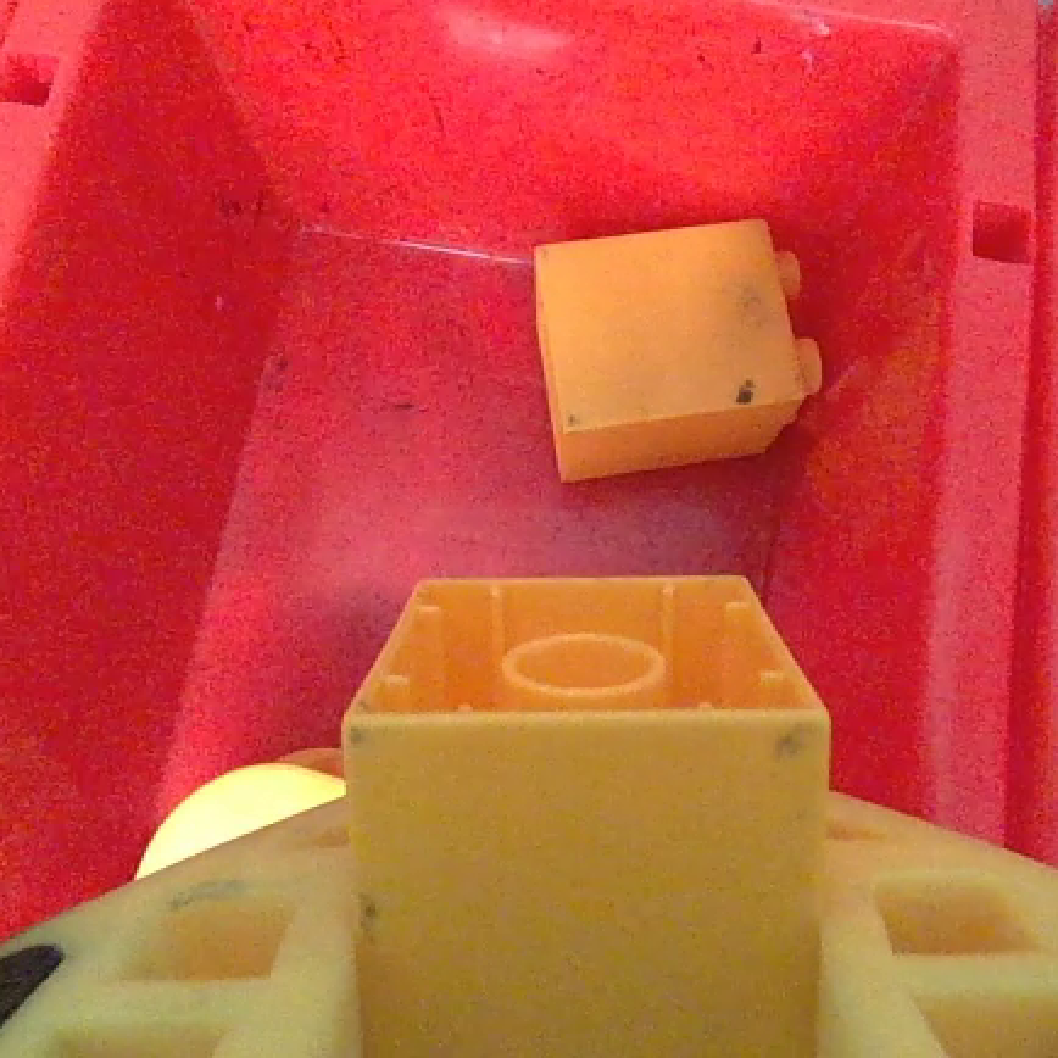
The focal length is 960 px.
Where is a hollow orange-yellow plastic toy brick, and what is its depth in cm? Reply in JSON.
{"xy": [588, 791], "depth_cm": 5.9}
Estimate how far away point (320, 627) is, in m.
0.167
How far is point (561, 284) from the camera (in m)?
0.150
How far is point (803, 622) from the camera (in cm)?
14.0
